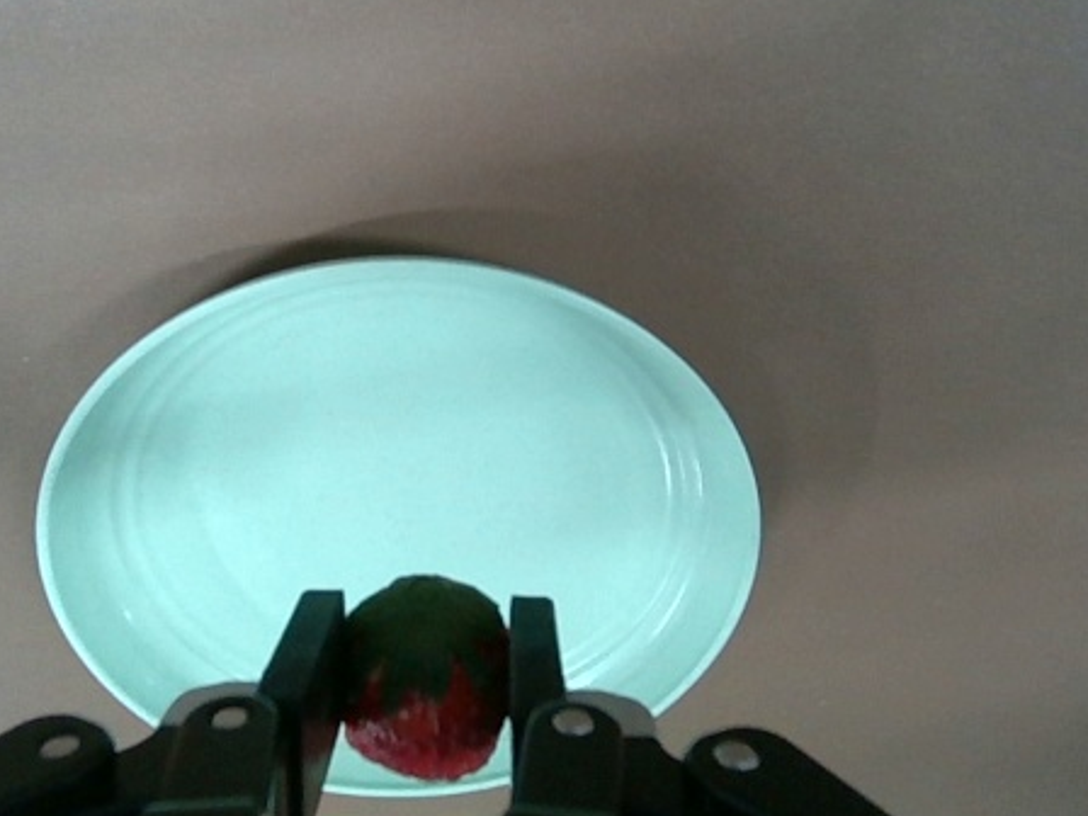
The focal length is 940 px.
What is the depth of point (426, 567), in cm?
28.6
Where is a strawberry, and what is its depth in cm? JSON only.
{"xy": [421, 693], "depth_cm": 14.9}
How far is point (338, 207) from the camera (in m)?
0.232
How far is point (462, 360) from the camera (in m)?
0.250
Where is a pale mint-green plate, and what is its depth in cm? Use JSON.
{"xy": [100, 465], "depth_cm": 25.1}
